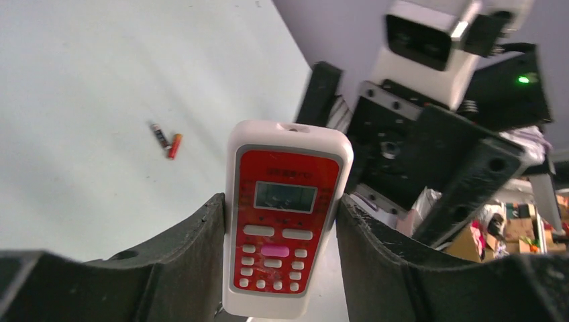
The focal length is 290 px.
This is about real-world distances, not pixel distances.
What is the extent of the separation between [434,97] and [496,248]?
3.902 meters

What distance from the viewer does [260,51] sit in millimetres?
636

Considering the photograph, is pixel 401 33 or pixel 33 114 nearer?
pixel 401 33

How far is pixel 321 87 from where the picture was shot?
20.2 cm

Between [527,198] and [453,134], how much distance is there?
1.381m

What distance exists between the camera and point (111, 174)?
15.35 inches

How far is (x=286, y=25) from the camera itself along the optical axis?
2.454ft

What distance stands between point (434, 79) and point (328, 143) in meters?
0.110

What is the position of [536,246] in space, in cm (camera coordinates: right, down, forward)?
(294.0, 100.3, 336.3)

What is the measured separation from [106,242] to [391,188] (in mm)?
359

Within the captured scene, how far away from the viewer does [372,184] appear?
0.234 m

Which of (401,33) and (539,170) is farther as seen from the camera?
(539,170)

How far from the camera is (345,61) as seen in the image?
760mm

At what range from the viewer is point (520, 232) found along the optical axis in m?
3.532

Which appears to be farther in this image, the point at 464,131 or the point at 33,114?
the point at 33,114

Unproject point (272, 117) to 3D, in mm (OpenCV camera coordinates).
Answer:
(-32, -95, 628)

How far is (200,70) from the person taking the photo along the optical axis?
520mm

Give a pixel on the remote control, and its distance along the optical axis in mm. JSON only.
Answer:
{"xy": [281, 215], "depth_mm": 135}
